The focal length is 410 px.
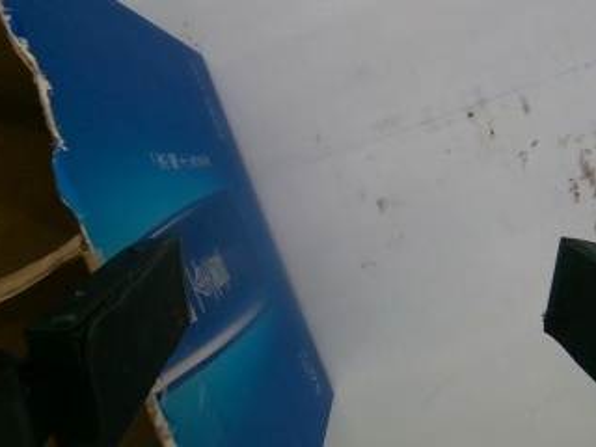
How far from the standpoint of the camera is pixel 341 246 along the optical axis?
0.267 meters

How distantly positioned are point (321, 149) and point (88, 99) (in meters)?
0.151

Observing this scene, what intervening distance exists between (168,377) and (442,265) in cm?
18.8

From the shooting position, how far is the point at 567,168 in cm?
23.3

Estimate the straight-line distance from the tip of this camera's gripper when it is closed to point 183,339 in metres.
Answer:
0.069

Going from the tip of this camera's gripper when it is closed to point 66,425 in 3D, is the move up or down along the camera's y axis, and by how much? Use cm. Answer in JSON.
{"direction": "down", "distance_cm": 2.4}

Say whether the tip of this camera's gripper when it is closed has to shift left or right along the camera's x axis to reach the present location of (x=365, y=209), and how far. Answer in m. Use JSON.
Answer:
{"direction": "right", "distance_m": 0.027}

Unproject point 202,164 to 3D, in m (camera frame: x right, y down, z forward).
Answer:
(-0.046, -0.029, 0.201)

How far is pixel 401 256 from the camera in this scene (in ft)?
0.855

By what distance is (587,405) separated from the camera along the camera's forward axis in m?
0.256

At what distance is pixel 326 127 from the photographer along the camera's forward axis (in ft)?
0.838

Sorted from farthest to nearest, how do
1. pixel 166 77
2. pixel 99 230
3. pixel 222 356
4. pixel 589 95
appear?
pixel 589 95 > pixel 166 77 > pixel 222 356 > pixel 99 230

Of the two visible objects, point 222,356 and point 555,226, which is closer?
point 222,356

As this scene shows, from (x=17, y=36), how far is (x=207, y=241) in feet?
0.312

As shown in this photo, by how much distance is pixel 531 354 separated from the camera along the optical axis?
0.256 metres

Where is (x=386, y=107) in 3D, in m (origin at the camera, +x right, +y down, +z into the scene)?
(0.055, -0.072, 0.247)

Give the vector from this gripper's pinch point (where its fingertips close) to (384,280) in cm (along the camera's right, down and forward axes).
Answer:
(4.1, 3.0, 15.3)

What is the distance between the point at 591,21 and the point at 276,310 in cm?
24.4

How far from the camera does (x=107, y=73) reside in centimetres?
14.7

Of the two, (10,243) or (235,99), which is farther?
(235,99)

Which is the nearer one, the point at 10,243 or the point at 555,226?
the point at 10,243

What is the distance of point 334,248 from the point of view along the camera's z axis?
0.879 feet

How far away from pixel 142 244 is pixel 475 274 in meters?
0.221

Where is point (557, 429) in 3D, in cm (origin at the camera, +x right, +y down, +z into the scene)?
(17.8, 14.1, 26.3)

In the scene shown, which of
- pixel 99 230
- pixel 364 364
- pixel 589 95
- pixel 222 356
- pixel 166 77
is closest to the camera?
pixel 99 230

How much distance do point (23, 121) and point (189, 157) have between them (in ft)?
0.371

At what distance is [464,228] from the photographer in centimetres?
25.0
